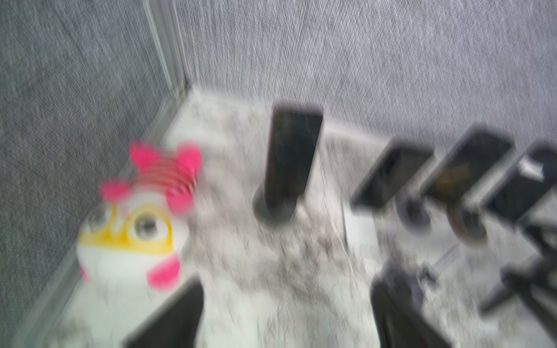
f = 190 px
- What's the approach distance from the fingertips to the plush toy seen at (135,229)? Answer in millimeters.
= 125
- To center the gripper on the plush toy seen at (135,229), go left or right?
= left
